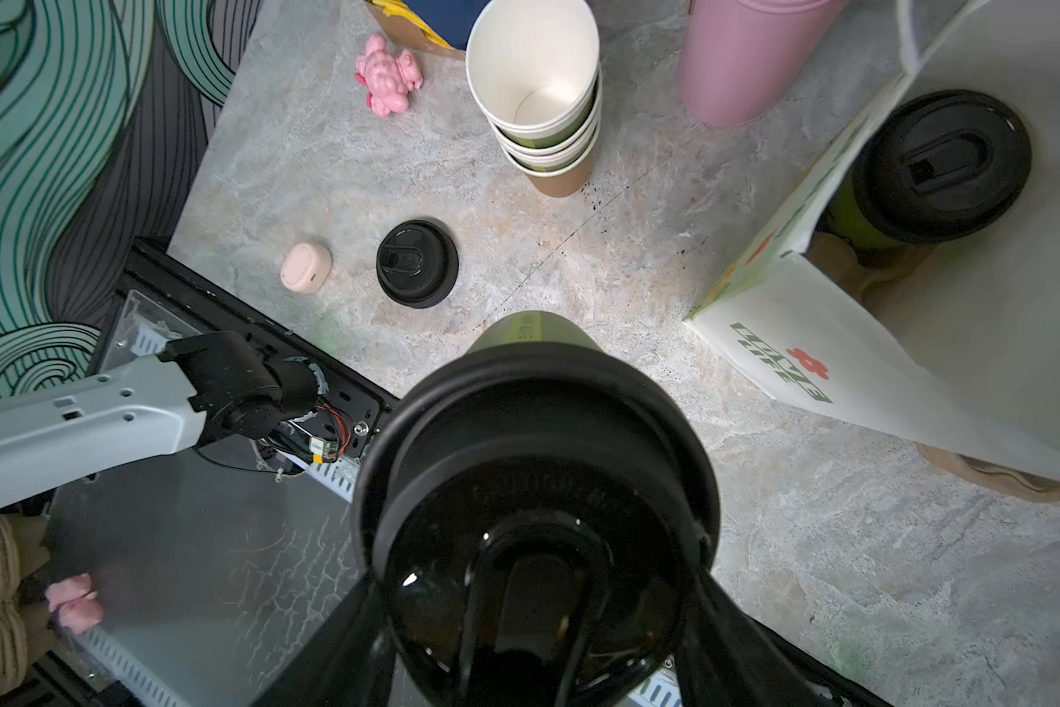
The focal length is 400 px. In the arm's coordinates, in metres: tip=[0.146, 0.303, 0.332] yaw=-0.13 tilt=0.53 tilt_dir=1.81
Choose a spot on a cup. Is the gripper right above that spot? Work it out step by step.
Cup: pixel (532, 42)
Going straight down, the gripper lands at: (530, 575)
Error right in the picture ≈ -0.032 m
Error up in the picture ≈ 0.247 m
Picture right, in the arm's axes = (cos(yaw), sin(yaw)) = (cos(-0.13), sin(-0.13)) = (0.992, -0.130)
Picture up, in the arm's axes = (-sin(yaw), cos(yaw)) = (0.130, 0.992)
Move = error right · picture right + error up · picture up = -0.032 · (0.992, -0.130) + 0.247 · (0.130, 0.992) = (0.000, 0.249) m
Goal = tip + move = (0.146, 0.303) + (0.000, 0.249) = (0.146, 0.552) m
Length of the move = √(0.000² + 0.249²) = 0.249 m
Lined up (within 0.02 m)? 0.249 ≥ 0.02, so no
